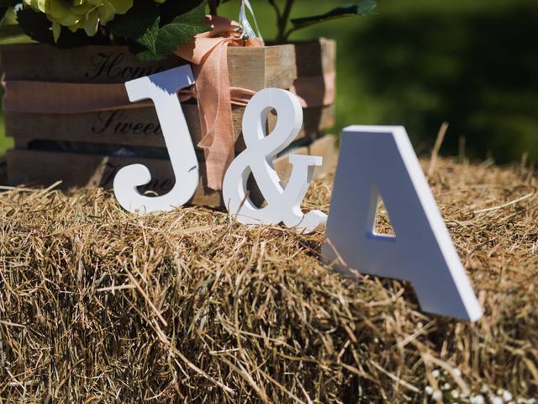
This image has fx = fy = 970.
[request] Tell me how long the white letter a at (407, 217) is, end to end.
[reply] Approx. 0.168 m
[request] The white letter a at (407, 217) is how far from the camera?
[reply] Approx. 0.755 m
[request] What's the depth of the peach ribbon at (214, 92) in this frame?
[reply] Approx. 0.909 m
